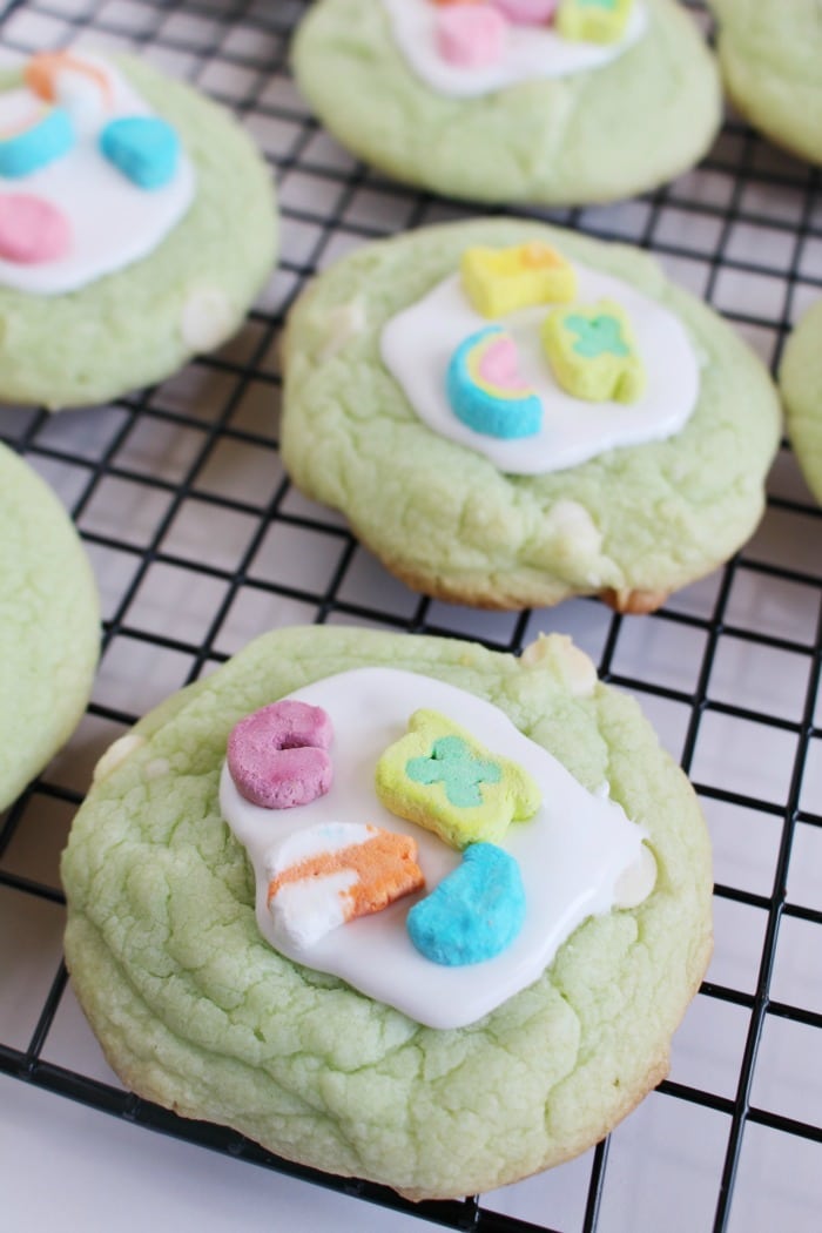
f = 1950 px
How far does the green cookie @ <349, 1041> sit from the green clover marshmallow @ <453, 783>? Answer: 1.2 in
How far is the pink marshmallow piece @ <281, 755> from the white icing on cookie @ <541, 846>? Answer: 1.2 in
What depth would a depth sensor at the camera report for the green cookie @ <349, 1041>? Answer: 8.1 in
